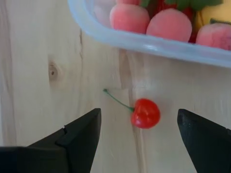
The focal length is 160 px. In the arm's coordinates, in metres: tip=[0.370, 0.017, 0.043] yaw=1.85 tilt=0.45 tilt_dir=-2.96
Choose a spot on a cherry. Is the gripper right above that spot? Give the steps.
Cherry: at (145, 113)
Going straight down, the gripper lands at: (137, 113)
Gap right in the picture ≈ 0.006 m
Gap up in the picture ≈ -0.001 m
Picture right, in the arm's axes = (cos(yaw), sin(yaw)) = (cos(1.85), sin(1.85)) = (-0.276, 0.961)
Picture up, in the arm's axes = (-sin(yaw), cos(yaw)) = (-0.961, -0.276)
Move = gap right × picture right + gap up × picture up = 0.006 × (-0.276, 0.961) + (-0.001) × (-0.961, -0.276) = (-0.001, 0.006) m
Goal = tip + move = (0.370, 0.017) + (-0.001, 0.006) = (0.369, 0.023) m
Distance to move = √((-0.001)² + 0.006²) = 0.006 m
Lined up (within 0.02 m)? 0.006 < 0.02, so yes
